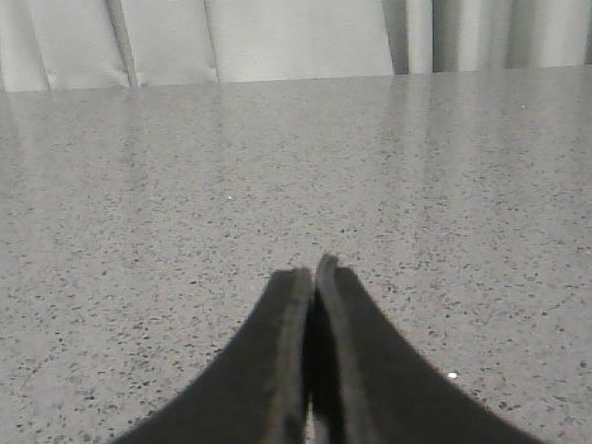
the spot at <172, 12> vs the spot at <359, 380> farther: The spot at <172, 12>
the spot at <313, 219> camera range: 364 millimeters
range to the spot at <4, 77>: 670 millimeters
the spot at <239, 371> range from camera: 83 millimeters
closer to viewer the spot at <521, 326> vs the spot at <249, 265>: The spot at <521, 326>
